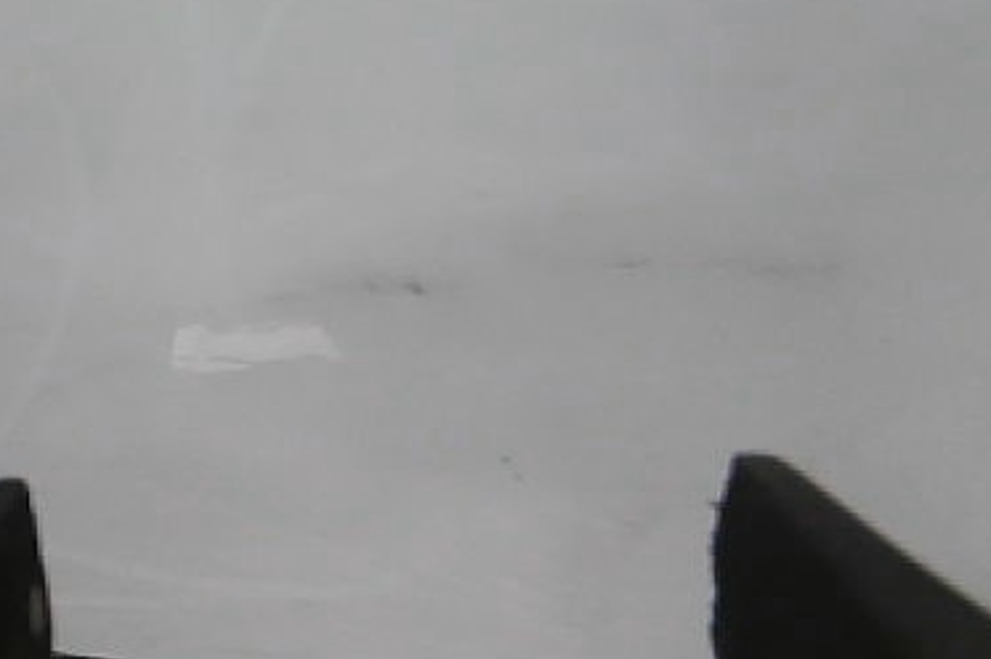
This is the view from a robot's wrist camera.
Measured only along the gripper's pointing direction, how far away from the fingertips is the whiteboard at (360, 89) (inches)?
7.1
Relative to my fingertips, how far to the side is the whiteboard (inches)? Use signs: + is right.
-0.1
